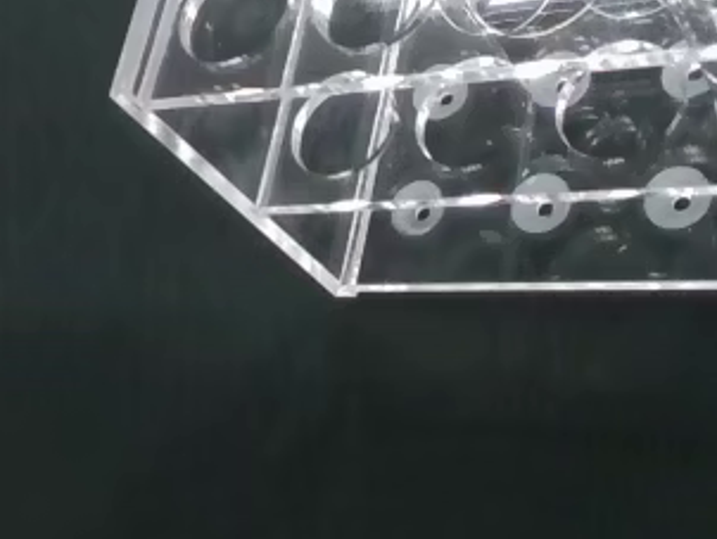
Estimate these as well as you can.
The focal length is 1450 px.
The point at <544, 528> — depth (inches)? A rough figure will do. 9 in from the camera.
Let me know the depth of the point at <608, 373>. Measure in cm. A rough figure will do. The point at <608, 373> sits about 24 cm away.
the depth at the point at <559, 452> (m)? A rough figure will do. The point at <559, 452> sits about 0.24 m away.
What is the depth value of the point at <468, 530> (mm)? 238 mm or so.
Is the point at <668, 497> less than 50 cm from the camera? Yes.
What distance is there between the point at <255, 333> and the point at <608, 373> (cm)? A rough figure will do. They're about 7 cm apart.
